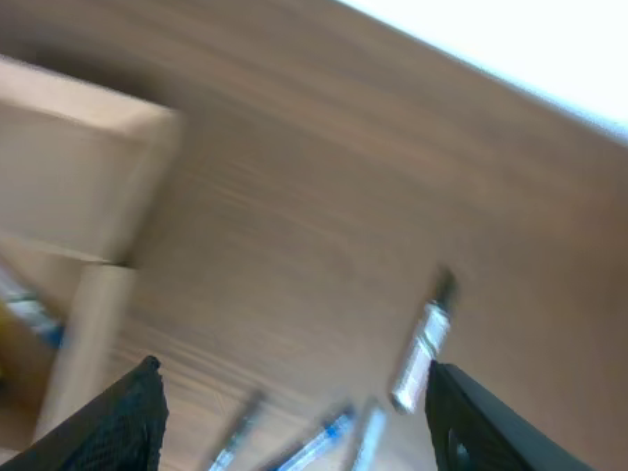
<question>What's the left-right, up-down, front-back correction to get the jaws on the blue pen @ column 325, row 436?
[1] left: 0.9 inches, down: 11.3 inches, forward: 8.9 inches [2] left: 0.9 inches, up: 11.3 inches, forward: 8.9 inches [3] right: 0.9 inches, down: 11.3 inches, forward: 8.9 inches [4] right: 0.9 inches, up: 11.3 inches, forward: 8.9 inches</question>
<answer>[3]</answer>
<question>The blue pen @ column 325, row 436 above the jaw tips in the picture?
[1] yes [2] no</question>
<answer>[2]</answer>
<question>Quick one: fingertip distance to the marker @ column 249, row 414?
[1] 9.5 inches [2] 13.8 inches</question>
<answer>[2]</answer>
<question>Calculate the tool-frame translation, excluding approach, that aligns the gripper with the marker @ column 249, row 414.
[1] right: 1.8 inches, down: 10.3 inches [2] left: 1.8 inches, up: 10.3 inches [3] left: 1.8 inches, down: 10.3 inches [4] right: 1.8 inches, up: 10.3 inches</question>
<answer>[3]</answer>
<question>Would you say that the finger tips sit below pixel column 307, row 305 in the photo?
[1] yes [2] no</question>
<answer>[1]</answer>
